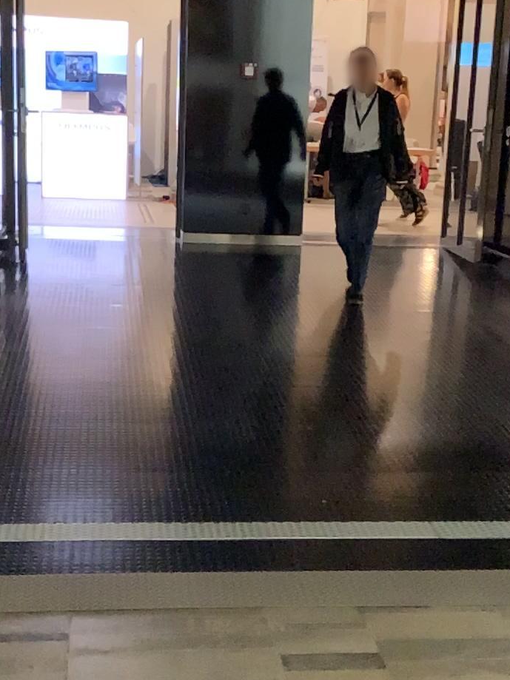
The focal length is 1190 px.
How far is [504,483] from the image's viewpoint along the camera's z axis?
4.83 metres

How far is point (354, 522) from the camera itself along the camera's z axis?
174 inches

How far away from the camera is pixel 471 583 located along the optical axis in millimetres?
3990

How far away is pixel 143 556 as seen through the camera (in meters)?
4.07

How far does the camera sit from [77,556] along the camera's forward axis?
4032mm
